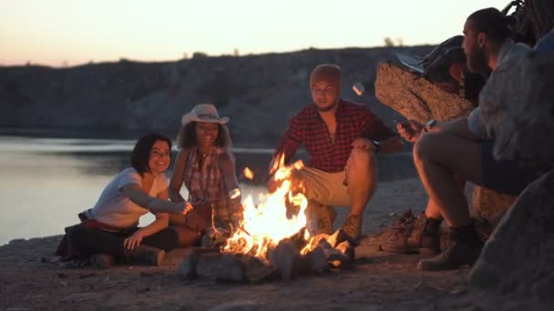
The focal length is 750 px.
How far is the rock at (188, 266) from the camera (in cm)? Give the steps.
Edge pixels: (193, 252), (188, 278)
Actual size: about 15.5 cm
Size in the image = sqrt((193 - 188)^2 + (278 - 252)^2) = 26 px
Distance from the camera = focal length * actual size / size in the image = 750 * 15.5 / 26 = 447.1 cm
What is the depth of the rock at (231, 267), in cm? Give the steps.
Edge pixels: (216, 275), (245, 275)
Actual size: about 16.4 cm
Size in the image = 245 - 216 = 29 px
Distance from the camera = focal length * actual size / size in the image = 750 * 16.4 / 29 = 424.1 cm
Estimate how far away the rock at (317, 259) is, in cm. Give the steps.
Edge pixels: (314, 248), (323, 272)
Actual size: about 14.8 cm
Size in the image = sqrt((323 - 314)^2 + (272 - 248)^2) = 26 px
Distance from the camera = focal length * actual size / size in the image = 750 * 14.8 / 26 = 426.9 cm
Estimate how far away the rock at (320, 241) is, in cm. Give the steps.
Edge pixels: (311, 244), (331, 243)
Actual size: about 12.9 cm
Size in the image = sqrt((331 - 311)^2 + (244 - 243)^2) = 20 px
Distance from the camera = focal length * actual size / size in the image = 750 * 12.9 / 20 = 483.8 cm
